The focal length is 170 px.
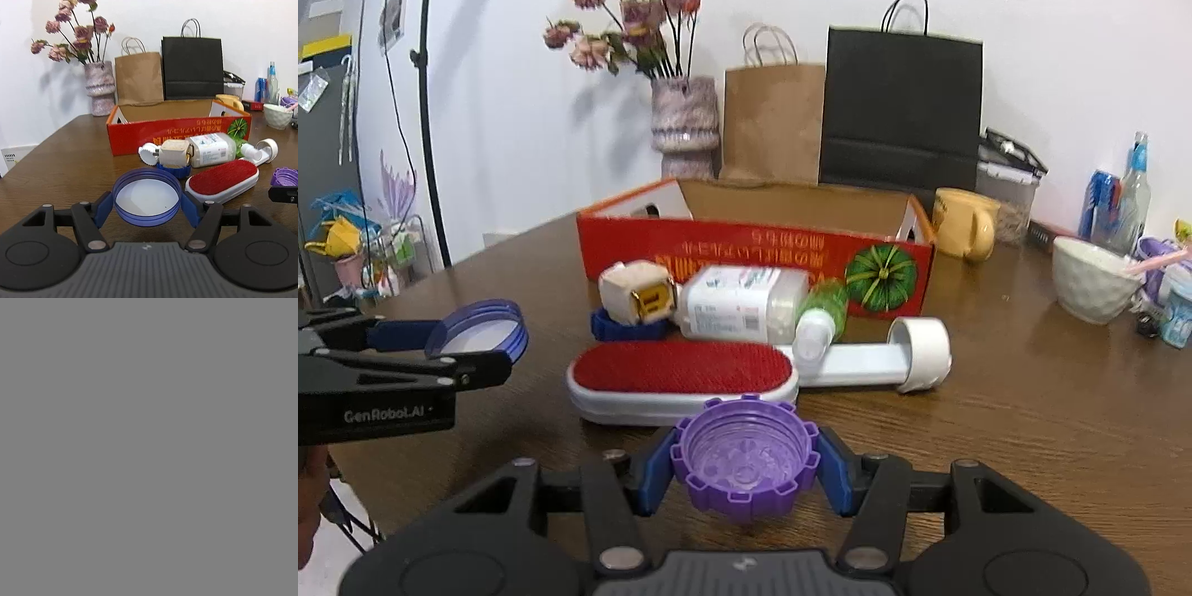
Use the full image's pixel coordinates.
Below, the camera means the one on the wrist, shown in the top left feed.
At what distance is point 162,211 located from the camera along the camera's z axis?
0.455ft

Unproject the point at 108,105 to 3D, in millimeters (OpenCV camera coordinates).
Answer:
(-174, -189, 711)

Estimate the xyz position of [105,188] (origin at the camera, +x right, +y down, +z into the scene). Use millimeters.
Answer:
(-68, 61, 257)

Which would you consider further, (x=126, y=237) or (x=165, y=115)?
(x=165, y=115)

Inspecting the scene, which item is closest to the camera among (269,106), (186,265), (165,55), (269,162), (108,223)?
(186,265)

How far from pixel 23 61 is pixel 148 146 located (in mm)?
960

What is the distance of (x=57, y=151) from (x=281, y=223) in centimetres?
48.7

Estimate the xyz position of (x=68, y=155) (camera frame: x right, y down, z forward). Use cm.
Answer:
(-19.3, 1.4, 37.7)

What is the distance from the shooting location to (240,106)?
51.2 cm

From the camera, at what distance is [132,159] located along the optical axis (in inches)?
13.32

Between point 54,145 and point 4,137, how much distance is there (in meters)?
0.877

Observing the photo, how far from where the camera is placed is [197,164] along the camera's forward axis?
0.921 ft

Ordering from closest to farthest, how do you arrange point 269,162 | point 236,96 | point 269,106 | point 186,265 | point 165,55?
1. point 186,265
2. point 269,162
3. point 269,106
4. point 165,55
5. point 236,96

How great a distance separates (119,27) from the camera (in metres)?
0.642

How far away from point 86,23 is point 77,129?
1.787 feet

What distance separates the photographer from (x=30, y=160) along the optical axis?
362mm

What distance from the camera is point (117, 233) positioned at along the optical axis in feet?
0.581

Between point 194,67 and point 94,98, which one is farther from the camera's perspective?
point 94,98

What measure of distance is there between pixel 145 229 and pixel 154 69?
650mm

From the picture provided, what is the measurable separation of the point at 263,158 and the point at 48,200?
1.245 feet

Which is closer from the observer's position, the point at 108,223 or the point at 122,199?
the point at 122,199

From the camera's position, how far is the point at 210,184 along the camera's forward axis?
8.01 inches

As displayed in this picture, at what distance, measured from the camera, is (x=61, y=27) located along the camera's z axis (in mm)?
616
